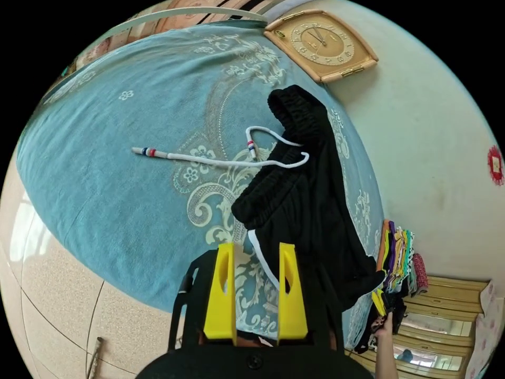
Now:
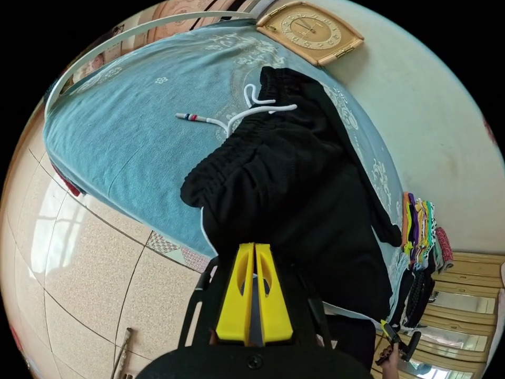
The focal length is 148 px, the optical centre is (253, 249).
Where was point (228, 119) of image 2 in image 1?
[192, 157]
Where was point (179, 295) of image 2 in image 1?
[147, 310]
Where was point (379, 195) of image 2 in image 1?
[358, 229]
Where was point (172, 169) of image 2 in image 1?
[120, 231]
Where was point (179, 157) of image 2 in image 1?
[128, 215]
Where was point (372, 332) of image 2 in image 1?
hidden
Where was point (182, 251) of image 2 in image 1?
hidden
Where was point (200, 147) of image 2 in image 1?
[152, 200]
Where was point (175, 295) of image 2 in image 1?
[143, 309]
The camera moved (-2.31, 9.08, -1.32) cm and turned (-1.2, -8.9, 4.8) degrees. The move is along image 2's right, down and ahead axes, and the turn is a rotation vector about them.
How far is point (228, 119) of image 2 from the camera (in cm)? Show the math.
In image 1: (192, 157)
Lens distortion: too large to triangulate
Depth by eye ~ 18.3 cm
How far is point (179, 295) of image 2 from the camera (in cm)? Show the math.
In image 1: (147, 310)
Lens distortion: too large to triangulate
Depth by eye ~ 67.1 cm
